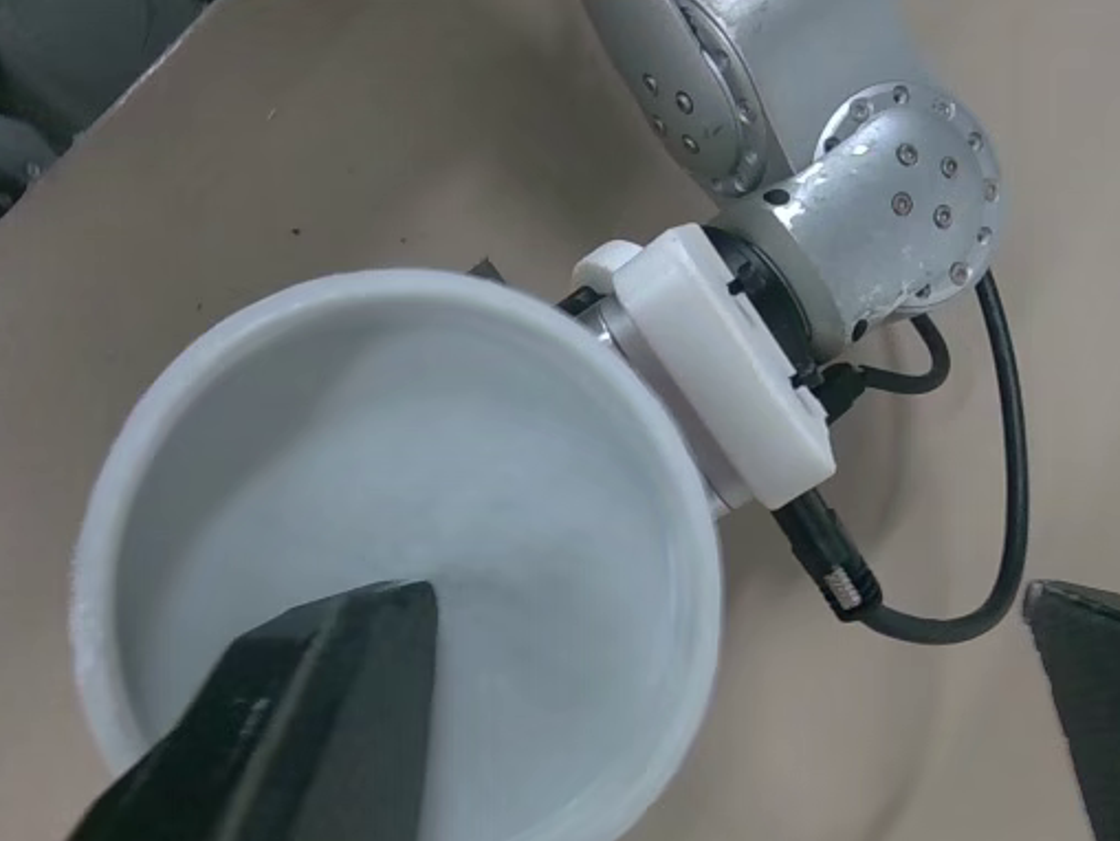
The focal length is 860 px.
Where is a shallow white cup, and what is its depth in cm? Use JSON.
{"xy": [410, 426], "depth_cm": 9.6}
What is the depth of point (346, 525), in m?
0.10
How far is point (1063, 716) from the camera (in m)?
0.10
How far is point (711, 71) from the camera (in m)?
0.18
